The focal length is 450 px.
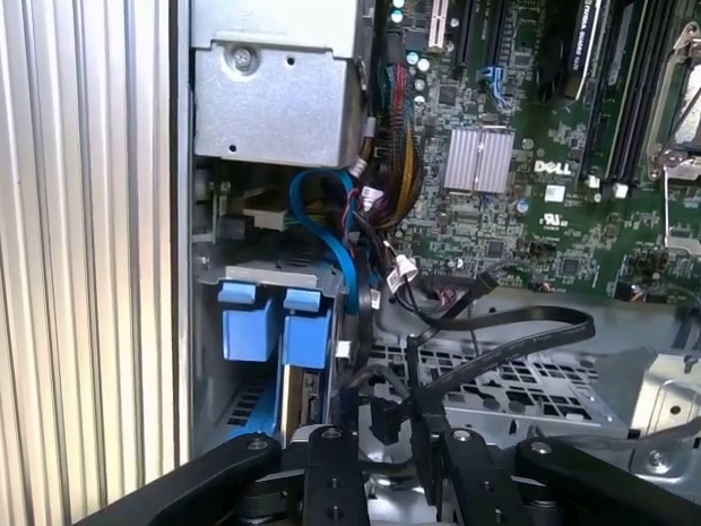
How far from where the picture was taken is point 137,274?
0.382 metres

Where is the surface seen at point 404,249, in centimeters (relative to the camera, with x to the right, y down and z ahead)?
(4.1, -1.0, 34.1)

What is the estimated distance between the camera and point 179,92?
7.10 inches

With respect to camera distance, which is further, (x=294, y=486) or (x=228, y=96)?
(x=228, y=96)

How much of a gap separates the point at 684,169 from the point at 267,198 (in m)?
0.284

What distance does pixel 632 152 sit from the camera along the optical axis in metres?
0.307

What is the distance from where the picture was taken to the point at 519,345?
0.604 feet

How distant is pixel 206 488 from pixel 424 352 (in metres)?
0.289

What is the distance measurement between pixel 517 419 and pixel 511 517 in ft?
0.731

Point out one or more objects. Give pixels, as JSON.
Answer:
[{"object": "flat black disk wire", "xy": [513, 347]}]

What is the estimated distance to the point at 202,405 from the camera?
251 mm

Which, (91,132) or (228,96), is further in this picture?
(91,132)

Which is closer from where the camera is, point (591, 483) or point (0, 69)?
point (591, 483)

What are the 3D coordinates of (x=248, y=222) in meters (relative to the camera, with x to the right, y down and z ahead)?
(-0.052, -0.021, 0.228)

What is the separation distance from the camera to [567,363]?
14.30 inches

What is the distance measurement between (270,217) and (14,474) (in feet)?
1.350

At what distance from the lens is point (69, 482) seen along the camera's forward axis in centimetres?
43.3

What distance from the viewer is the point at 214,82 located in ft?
0.600
